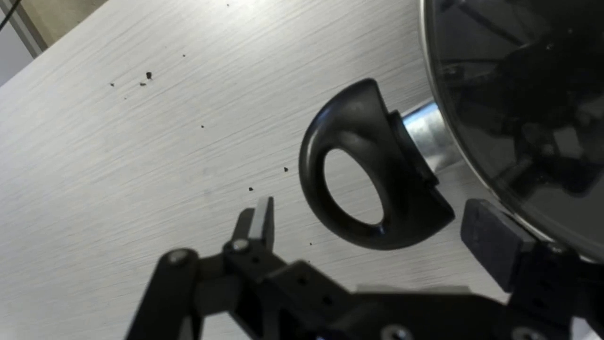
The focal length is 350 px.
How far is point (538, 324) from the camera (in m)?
0.08
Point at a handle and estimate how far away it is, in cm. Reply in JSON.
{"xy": [353, 126], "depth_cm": 16.2}
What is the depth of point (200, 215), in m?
0.34
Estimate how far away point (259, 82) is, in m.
0.27
